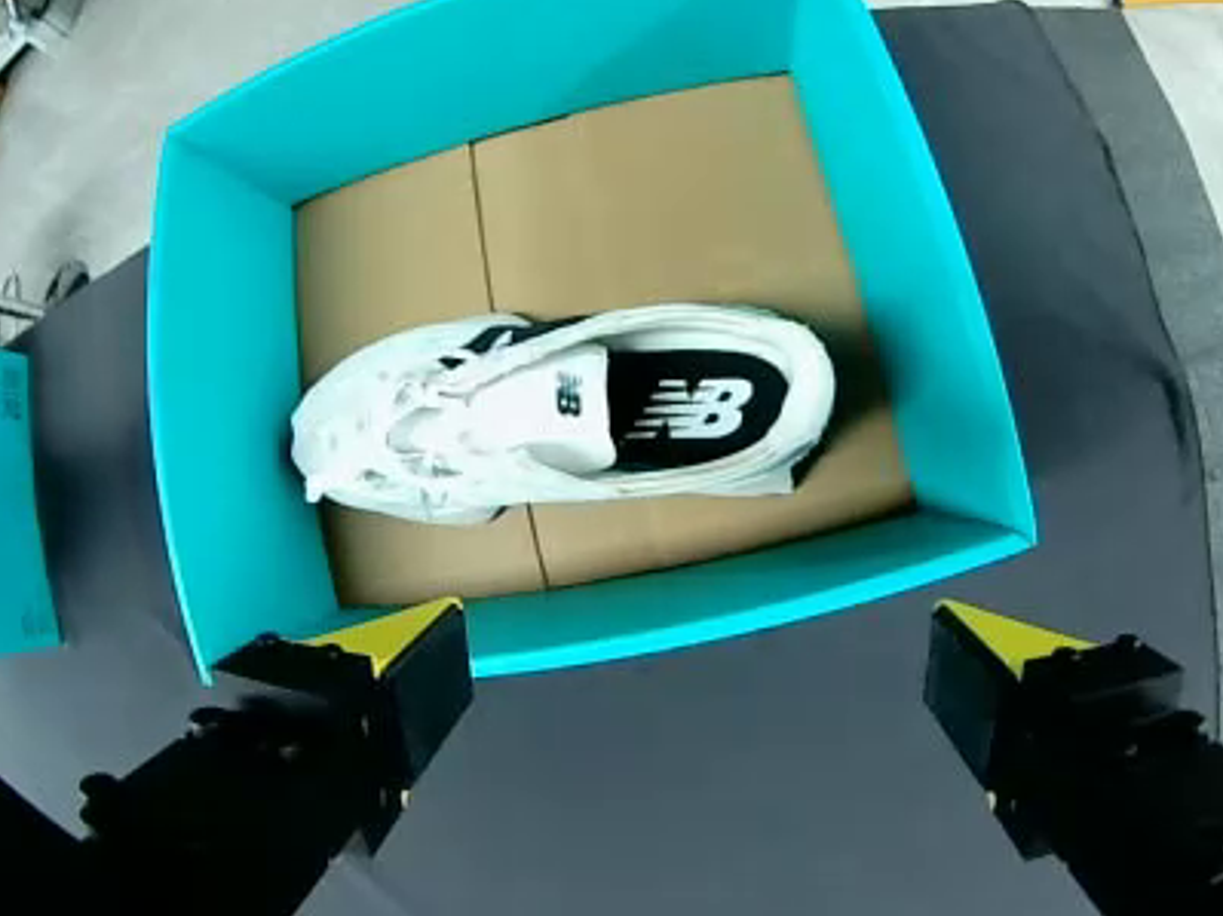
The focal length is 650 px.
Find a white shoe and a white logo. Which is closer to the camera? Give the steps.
White shoe: pixel (452, 421), depth ≈ 27.1 cm
White logo: pixel (703, 412), depth ≈ 30.6 cm
Compare the depths: 27.1 < 30.6
Closer to the camera: white shoe
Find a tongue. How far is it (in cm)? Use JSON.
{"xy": [547, 412], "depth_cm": 26.3}
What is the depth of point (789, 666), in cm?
33.9
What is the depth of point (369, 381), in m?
0.29
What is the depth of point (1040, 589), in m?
0.34
